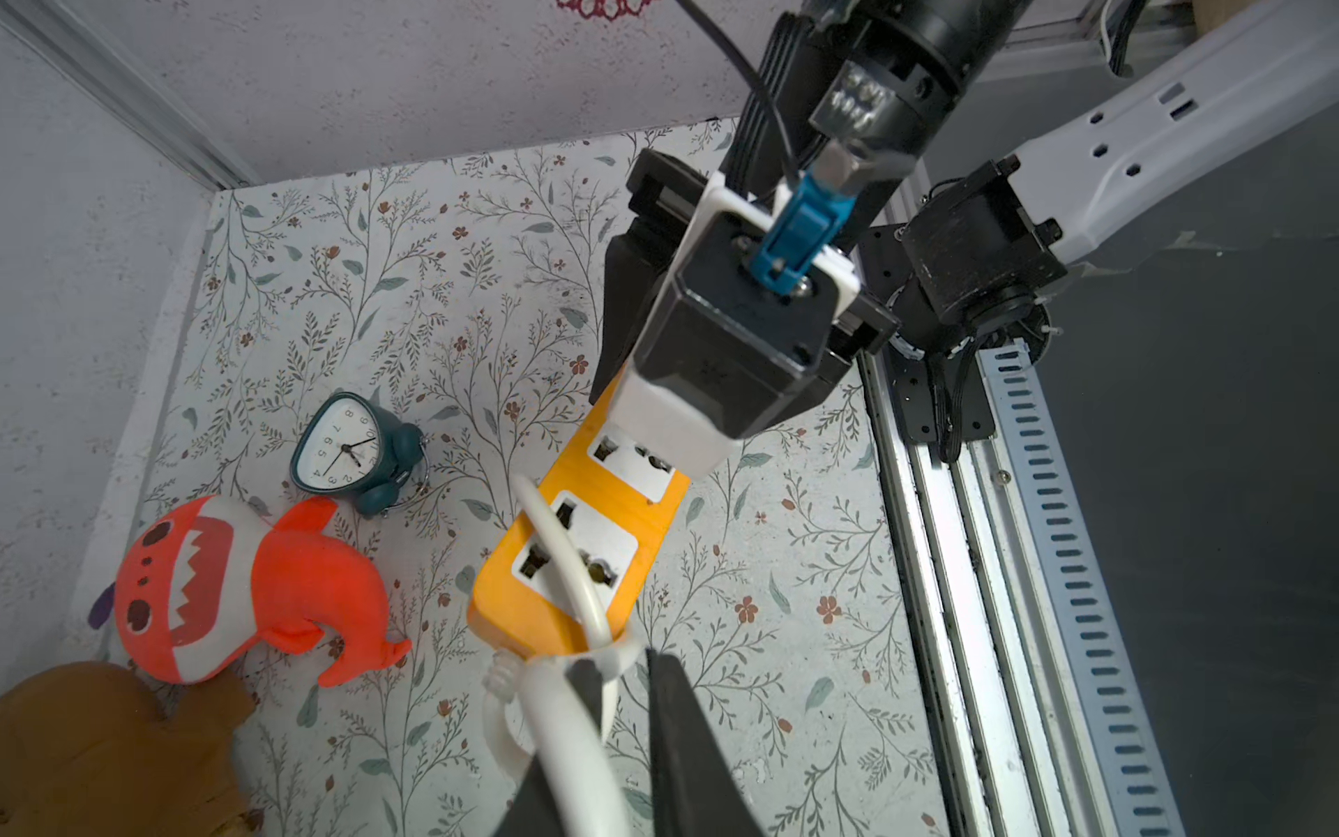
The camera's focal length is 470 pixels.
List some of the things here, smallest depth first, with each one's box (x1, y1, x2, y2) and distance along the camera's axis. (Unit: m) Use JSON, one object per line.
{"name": "orange shark plush toy", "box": [112, 496, 411, 687], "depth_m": 0.340}
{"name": "teal alarm clock", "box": [290, 391, 424, 518], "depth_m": 0.404}

